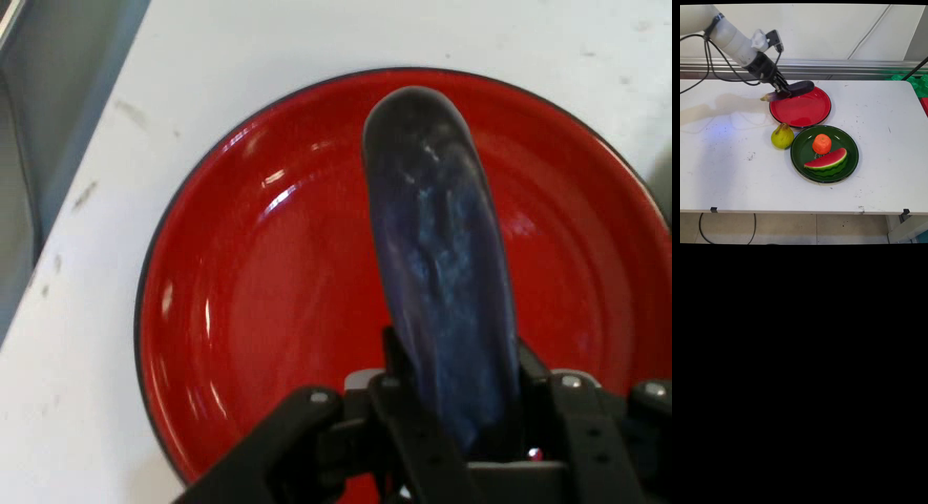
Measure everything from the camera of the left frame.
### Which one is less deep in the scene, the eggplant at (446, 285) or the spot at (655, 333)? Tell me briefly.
The eggplant at (446, 285).

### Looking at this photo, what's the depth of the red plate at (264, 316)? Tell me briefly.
Roughly 317 millimetres from the viewpoint.

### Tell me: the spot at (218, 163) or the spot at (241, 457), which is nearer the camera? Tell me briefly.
the spot at (241, 457)

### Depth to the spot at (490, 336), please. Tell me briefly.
Depth: 149 millimetres.

